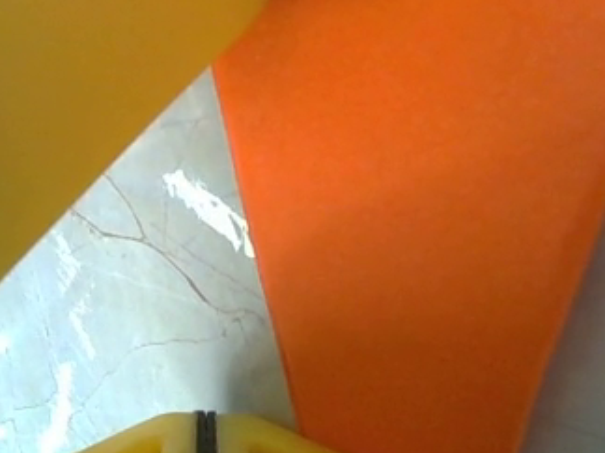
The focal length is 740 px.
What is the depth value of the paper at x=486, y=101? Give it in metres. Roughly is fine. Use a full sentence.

In camera coordinates, the paper at x=486, y=101 has a depth of 0.06m.

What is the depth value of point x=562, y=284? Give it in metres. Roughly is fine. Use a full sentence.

In camera coordinates, point x=562, y=284 has a depth of 0.06m.

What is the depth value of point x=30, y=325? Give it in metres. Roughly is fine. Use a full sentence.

In camera coordinates, point x=30, y=325 has a depth of 0.13m.

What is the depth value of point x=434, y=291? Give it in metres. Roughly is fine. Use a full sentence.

In camera coordinates, point x=434, y=291 has a depth of 0.07m.

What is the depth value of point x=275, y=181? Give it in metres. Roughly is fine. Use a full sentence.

In camera coordinates, point x=275, y=181 has a depth of 0.07m.

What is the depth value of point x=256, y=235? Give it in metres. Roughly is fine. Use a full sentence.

In camera coordinates, point x=256, y=235 has a depth of 0.08m.

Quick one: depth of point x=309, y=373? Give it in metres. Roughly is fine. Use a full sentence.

The depth of point x=309, y=373 is 0.08m.

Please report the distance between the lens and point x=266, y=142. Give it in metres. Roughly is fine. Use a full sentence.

In this image, the depth of point x=266, y=142 is roughly 0.07m.

